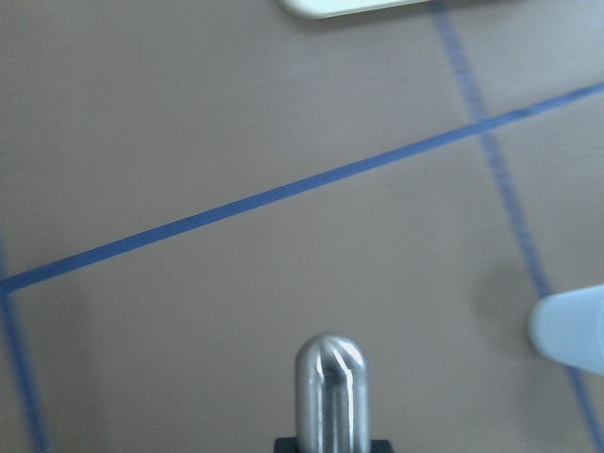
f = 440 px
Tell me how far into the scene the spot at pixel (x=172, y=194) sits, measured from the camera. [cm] 33.0 cm
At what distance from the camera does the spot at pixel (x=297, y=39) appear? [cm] 37.8 cm
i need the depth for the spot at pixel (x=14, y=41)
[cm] 32.2 cm
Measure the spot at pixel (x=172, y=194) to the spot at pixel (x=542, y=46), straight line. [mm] 393 mm
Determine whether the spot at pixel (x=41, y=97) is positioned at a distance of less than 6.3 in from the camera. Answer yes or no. no
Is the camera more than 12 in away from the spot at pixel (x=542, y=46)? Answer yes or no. yes
